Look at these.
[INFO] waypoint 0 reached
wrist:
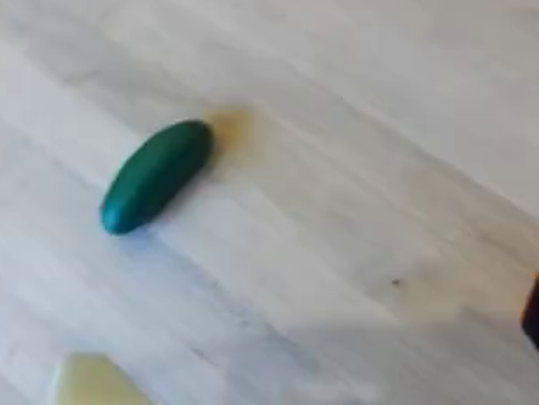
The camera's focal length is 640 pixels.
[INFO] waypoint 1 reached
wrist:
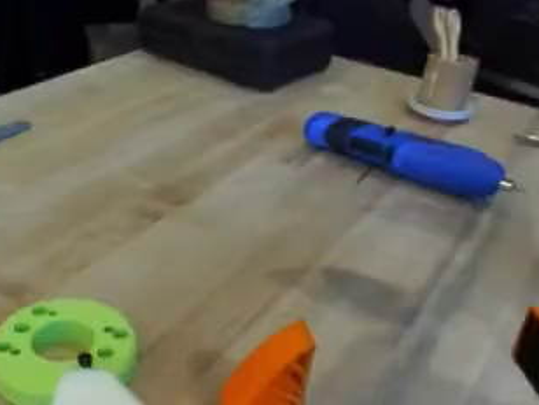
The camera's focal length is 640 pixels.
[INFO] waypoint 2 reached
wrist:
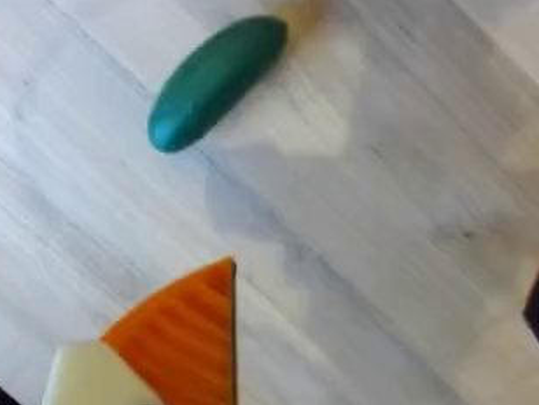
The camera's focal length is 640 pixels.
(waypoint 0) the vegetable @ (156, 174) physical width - 39 mm
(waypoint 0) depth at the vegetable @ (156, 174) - 404 mm
